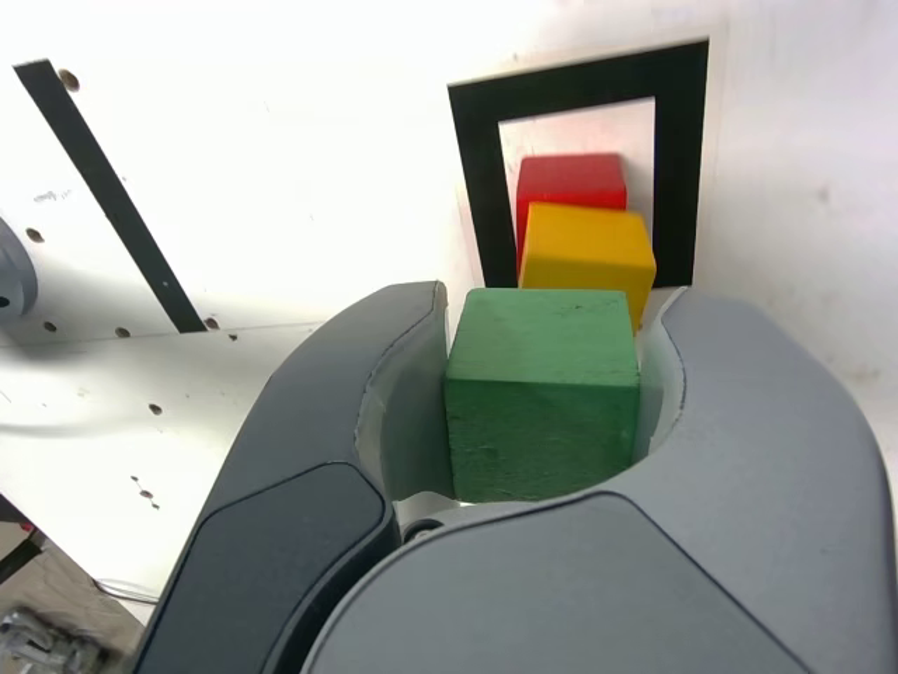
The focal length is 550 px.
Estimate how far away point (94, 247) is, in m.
0.298
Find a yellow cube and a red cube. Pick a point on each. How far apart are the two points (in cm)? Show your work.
Yellow cube: pixel (578, 246), depth ~ 17.3 cm
Red cube: pixel (563, 179), depth ~ 20.8 cm
Difference across the image ~ 3.2 cm
Depth difference = 20.8 - 17.3 = 3.5 cm
Straight-line distance = sqrt(difference across the image**2 + depth difference**2) = sqrt(3.2**2 + 3.5**2) = 4.7 cm
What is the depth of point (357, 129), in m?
0.235
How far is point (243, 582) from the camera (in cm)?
6.2
